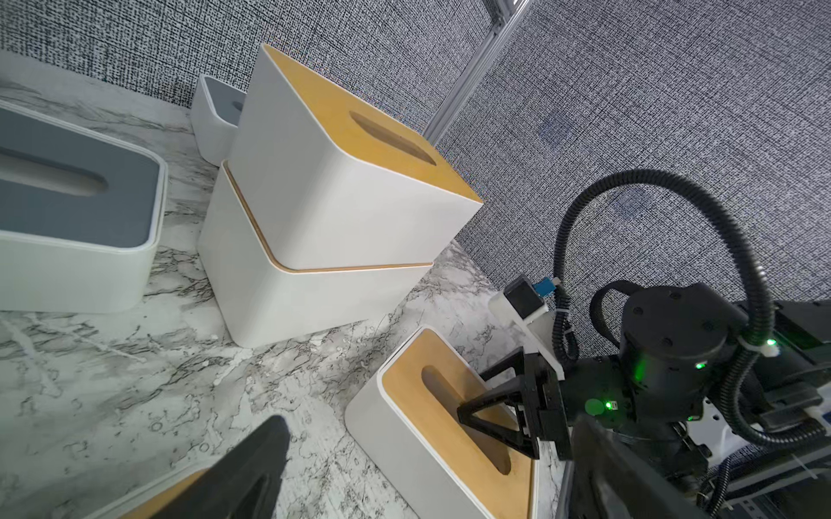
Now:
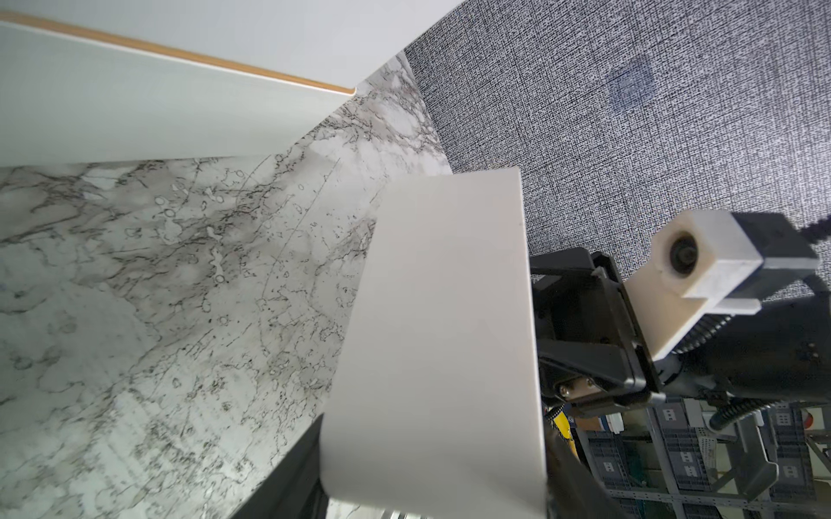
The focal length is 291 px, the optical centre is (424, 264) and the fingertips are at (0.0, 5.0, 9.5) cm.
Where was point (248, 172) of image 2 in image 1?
[376, 327]
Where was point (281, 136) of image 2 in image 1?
[389, 303]
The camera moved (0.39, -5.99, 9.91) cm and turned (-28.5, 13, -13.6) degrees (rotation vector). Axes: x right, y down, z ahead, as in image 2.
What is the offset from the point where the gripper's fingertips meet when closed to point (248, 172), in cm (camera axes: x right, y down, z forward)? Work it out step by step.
Match in image 1: (376, 327)
Lens distortion: small
Corrected for the turn = (376, 327) rotated by (28.5, -13, 13.6) degrees = (304, 155)
Disparity in x = 304 − 248 = 56 px
Pixels from centre = 304 − 424 = -120 px
Depth = (focal length × move right − pixels from centre × move ahead) / disparity = (291 × 0.39 − (-120) × 9.91) / 56 = (113.49 − (-1189.2)) / 56 = 1302.69 / 56 = 23.3 cm
Right of the camera ≈ -14.2 cm
Down from the camera ≈ -6.9 cm
Offset = (right, down, depth) − fingertips = (-14.2, -6.9, 23.3) − (0.0, 5.0, 9.5) = (-14.2, -11.9, 13.8) cm
If I closed now, would that point be between the fingertips? no
